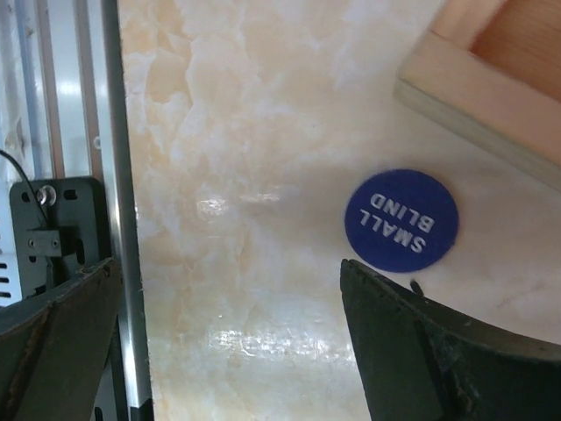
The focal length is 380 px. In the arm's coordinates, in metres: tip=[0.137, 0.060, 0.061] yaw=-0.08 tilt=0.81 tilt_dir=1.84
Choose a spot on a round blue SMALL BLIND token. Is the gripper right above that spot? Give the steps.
Round blue SMALL BLIND token: at (401, 218)
Going straight down, the gripper lands at: (262, 235)
Gap right in the picture ≈ 0.066 m
Gap up in the picture ≈ 0.013 m
Picture right, in the arm's axes = (cos(yaw), sin(yaw)) = (cos(-0.08), sin(-0.08)) = (0.997, -0.080)
Picture up, in the arm's axes = (-sin(yaw), cos(yaw)) = (0.080, 0.997)
Move = gap right * picture right + gap up * picture up = 0.066 * (0.997, -0.080) + 0.013 * (0.080, 0.997) = (0.067, 0.008) m
Goal = tip + move = (0.137, 0.060) + (0.067, 0.008) = (0.204, 0.068) m
Distance to move = sqrt(0.067^2 + 0.008^2) = 0.067 m
Lined up (within 0.02 m)? 0.067 >= 0.02, so no
